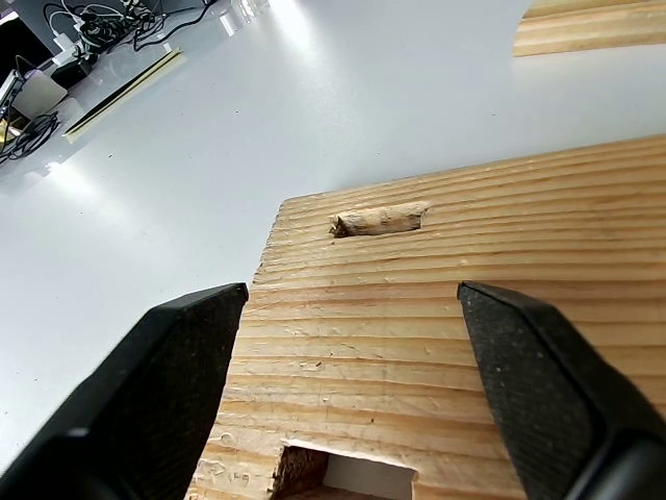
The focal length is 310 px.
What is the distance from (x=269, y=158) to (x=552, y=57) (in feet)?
0.63

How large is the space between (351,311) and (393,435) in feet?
0.14

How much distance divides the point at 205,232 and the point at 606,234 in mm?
208

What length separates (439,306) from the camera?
106mm

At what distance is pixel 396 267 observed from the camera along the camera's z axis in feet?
0.40

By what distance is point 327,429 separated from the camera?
0.10 m

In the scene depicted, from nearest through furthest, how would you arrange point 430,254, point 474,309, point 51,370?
point 474,309
point 430,254
point 51,370

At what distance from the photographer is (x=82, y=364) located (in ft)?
0.59

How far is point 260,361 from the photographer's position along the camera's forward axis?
11.5cm

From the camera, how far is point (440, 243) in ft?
0.40

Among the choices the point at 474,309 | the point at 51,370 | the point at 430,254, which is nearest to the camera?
the point at 474,309

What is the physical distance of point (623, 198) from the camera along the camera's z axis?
0.11m

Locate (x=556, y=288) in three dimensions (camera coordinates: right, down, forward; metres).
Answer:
(0.066, 0.005, 0.098)

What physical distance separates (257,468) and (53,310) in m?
0.22

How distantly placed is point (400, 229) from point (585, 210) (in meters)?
0.07

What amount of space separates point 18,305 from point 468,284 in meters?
0.33

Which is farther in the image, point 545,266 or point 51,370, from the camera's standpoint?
point 51,370

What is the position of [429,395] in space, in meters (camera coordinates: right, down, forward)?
(0.025, 0.036, 0.092)

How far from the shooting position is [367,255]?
0.422 ft

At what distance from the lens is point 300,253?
141 millimetres

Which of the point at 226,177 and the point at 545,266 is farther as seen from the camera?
the point at 226,177

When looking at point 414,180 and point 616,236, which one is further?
point 414,180

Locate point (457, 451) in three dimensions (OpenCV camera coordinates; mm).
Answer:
(30, 47, 82)
